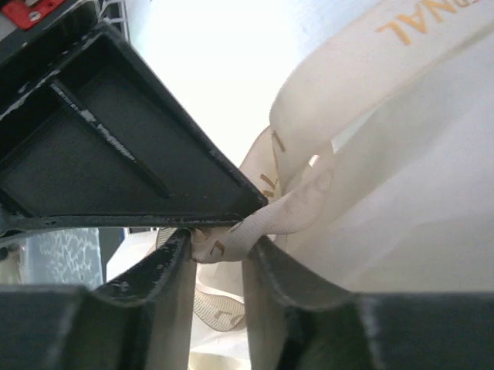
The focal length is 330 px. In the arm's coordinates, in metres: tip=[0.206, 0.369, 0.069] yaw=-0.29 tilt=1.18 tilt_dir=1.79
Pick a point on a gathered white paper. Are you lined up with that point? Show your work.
Gathered white paper: pixel (448, 177)
Where the gripper would land if lowered vertically: (219, 222)
Offset right in the picture ≈ 0.073 m
Offset up in the picture ≈ 0.020 m
Picture right, in the arm's axes = (cos(yaw), sin(yaw)) = (cos(-0.29), sin(-0.29)) = (0.958, -0.286)
Picture up, in the arm's axes = (-sin(yaw), cos(yaw)) = (0.286, 0.958)
Move = offset right * picture right + offset up * picture up = 0.073 * (0.958, -0.286) + 0.020 * (0.286, 0.958) = (0.076, -0.002) m
Goal = tip + move = (0.206, 0.369) + (0.076, -0.002) = (0.282, 0.367) m
Distance to move = sqrt(0.076^2 + (-0.002)^2) = 0.076 m
Lined up (within 0.02 m)? 0.076 >= 0.02, so no
